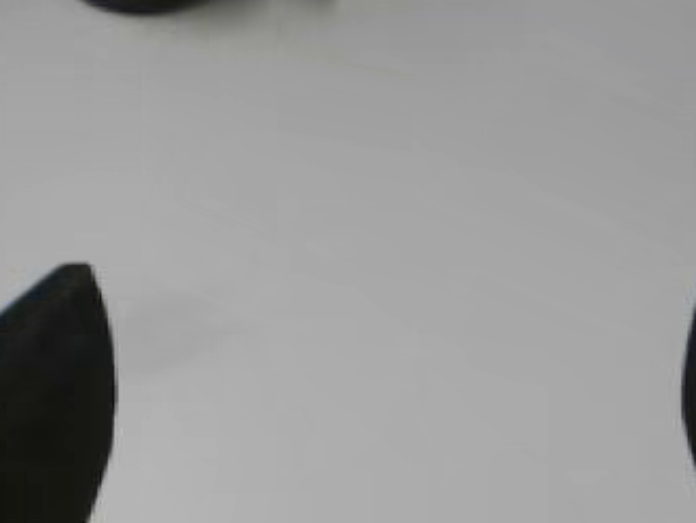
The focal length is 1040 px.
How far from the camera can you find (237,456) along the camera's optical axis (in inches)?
13.30

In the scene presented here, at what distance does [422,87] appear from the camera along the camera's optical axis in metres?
0.415

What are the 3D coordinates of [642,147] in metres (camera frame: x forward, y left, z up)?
(0.397, -0.115, 0.044)

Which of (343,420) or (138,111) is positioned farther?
(138,111)

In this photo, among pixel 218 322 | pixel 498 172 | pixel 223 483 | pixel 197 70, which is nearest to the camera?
pixel 223 483

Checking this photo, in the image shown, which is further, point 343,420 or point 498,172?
point 498,172

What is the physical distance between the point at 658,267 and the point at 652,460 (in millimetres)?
71

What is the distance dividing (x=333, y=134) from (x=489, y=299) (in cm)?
9.2

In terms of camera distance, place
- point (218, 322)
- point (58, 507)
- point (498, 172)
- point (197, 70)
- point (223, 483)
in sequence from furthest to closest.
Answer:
point (197, 70)
point (498, 172)
point (218, 322)
point (223, 483)
point (58, 507)

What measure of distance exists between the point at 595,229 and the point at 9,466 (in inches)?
12.08

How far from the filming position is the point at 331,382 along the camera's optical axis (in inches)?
13.78

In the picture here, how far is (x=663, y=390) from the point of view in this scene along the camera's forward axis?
13.55 inches

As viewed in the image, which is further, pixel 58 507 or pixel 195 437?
pixel 195 437

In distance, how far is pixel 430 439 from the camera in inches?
13.32

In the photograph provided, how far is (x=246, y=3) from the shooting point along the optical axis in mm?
442

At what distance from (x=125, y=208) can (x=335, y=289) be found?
8.5 cm

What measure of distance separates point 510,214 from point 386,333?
2.63 inches

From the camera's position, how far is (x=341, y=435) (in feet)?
1.116

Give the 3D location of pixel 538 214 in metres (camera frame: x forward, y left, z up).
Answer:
(0.382, -0.070, 0.017)

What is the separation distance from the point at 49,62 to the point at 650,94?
0.804 ft

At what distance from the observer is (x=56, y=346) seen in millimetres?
105

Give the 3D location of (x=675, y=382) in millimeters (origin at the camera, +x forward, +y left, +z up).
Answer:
(346, -108, -40)

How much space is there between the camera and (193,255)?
37.6 centimetres
